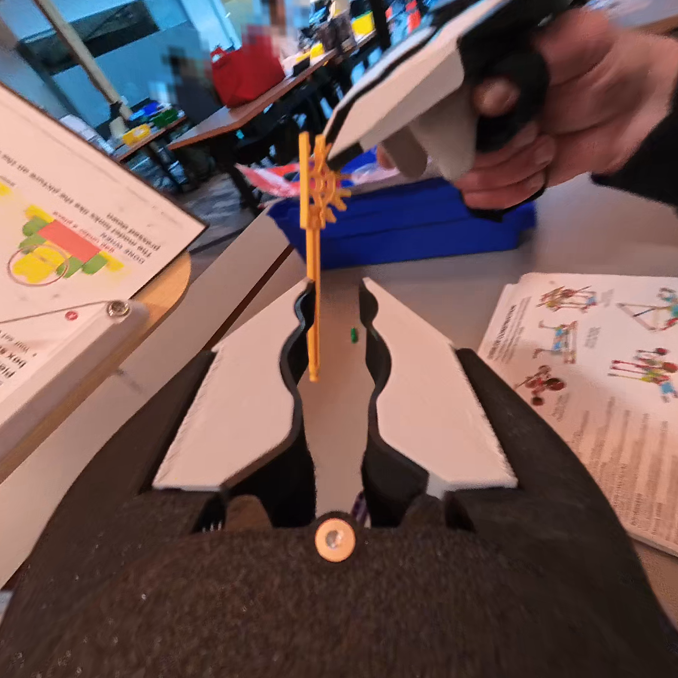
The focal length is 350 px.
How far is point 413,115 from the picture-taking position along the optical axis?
137 millimetres

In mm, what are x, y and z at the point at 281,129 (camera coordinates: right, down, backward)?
(-477, -1743, -2745)

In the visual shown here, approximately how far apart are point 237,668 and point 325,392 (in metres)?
0.296

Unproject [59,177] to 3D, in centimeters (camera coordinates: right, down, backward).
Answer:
(-19.5, -11.4, -23.6)

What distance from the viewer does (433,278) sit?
0.384 metres

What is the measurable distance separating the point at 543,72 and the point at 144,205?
255 mm

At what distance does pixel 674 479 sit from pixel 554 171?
188 millimetres

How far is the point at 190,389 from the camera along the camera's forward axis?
0.274 ft

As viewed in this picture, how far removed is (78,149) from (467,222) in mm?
341

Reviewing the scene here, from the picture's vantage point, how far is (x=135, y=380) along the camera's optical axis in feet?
1.555

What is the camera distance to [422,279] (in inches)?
15.43

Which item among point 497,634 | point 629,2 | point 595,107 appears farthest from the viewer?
point 629,2

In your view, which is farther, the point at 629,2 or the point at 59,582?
the point at 629,2

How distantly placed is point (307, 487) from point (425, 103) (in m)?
0.262

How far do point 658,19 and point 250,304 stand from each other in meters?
1.444

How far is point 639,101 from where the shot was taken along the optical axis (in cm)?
18.6

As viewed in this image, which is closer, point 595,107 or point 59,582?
point 59,582

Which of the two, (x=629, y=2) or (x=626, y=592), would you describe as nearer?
(x=626, y=592)

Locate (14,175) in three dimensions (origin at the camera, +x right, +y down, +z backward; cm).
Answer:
(-21.7, -11.1, -22.8)

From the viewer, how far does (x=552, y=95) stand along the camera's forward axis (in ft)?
0.579

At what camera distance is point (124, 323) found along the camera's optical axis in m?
0.206

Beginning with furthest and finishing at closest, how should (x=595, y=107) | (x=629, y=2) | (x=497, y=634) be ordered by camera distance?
(x=629, y=2) → (x=595, y=107) → (x=497, y=634)

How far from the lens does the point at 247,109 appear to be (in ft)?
6.534
